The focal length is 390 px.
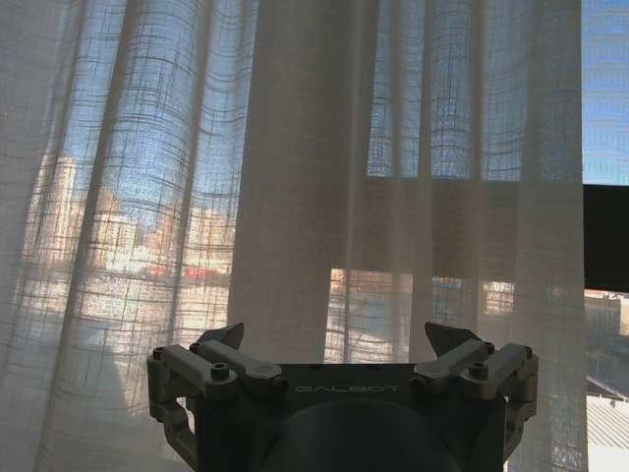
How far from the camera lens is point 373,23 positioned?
11.207 ft

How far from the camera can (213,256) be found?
3.273m

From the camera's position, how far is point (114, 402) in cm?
280.6

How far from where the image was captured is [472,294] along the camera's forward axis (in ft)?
9.828

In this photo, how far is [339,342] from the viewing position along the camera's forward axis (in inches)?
123.41

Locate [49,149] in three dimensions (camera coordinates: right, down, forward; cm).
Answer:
(-234.2, -79.9, 336.9)

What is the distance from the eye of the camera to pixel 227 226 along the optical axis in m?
3.326

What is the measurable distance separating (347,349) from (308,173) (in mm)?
1511

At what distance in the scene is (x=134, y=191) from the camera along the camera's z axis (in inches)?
119.32

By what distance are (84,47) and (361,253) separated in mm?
3115

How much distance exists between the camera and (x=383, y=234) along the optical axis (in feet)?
10.466

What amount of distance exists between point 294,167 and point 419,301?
1532mm

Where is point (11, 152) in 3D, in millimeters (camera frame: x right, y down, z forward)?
(-2665, -769, 3351)

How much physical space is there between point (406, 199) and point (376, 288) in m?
0.776
